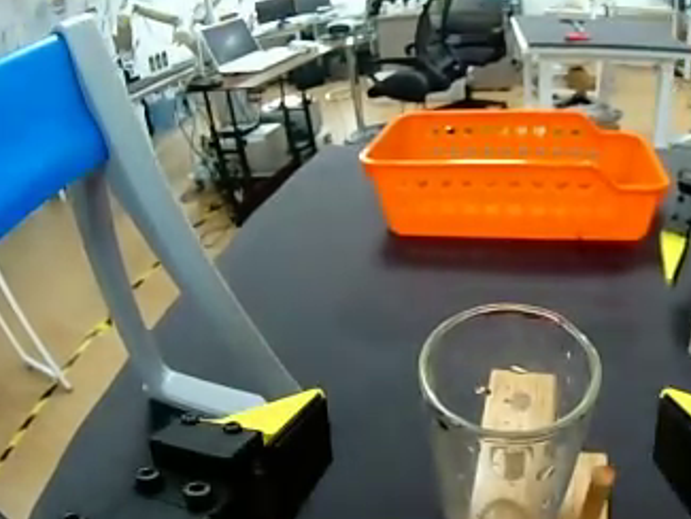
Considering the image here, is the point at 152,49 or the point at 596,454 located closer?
the point at 596,454

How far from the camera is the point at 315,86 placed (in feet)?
14.415

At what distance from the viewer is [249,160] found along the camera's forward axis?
257.4 cm

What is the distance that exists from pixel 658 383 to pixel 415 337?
0.183 metres

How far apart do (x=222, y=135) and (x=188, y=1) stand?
362.2 cm

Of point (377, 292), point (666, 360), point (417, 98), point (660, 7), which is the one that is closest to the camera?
point (666, 360)

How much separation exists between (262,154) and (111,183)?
2427mm

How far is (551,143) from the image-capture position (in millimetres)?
467

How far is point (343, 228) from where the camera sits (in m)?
0.500

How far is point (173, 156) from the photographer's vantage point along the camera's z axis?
3685mm

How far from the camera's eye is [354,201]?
21.69 inches

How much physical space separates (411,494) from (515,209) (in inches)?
10.57

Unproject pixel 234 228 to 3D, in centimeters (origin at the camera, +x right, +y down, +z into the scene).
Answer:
(-58.0, -14.8, 229.5)

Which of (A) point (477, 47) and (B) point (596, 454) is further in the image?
(A) point (477, 47)

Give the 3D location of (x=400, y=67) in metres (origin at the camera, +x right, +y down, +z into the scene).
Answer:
(0.244, -0.987, 2.174)

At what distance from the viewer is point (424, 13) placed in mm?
2022

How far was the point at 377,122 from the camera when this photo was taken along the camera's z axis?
314.9 cm
